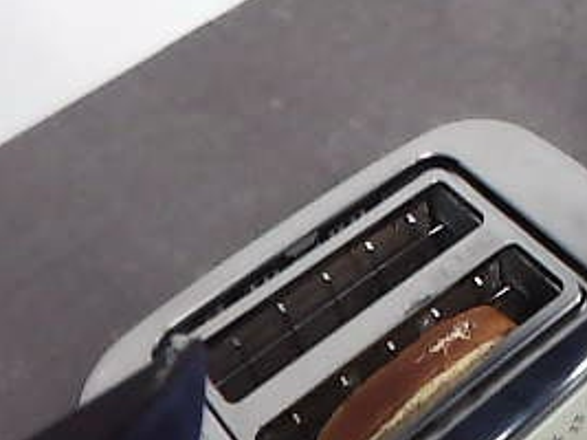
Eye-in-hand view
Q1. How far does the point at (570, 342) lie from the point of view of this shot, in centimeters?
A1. Roughly 40.2 cm.

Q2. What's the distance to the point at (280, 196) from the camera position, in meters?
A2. The camera is 0.736 m from the point at (280, 196).

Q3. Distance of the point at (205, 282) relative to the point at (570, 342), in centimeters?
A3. I get 16.9 cm.

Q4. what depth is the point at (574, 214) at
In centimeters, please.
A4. Its depth is about 44.1 cm.

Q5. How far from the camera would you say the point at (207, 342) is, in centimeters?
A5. Close to 44.9 cm.

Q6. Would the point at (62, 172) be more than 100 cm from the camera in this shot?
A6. nope

